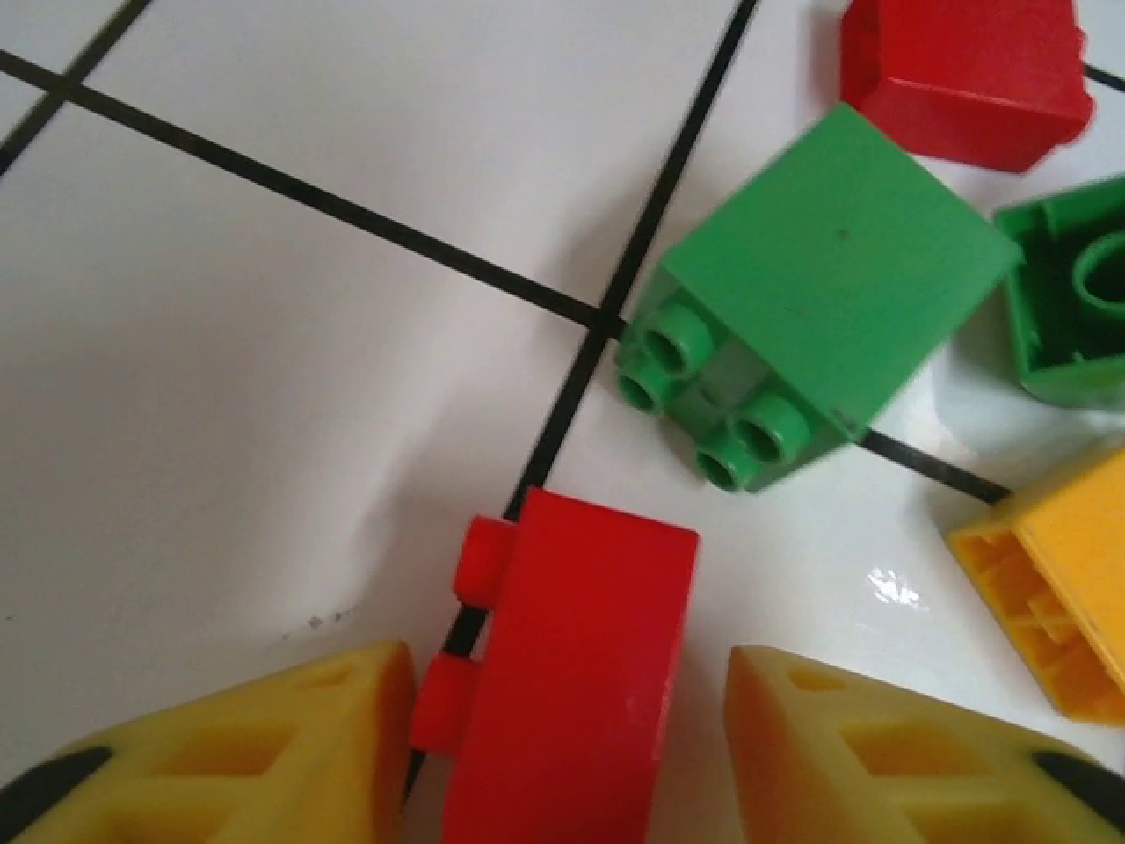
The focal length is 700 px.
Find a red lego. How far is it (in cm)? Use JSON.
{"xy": [552, 721], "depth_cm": 7.0}
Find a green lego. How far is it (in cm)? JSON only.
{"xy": [786, 317], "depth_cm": 8.3}
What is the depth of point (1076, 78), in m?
0.123
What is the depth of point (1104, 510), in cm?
9.7
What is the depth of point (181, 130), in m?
0.117
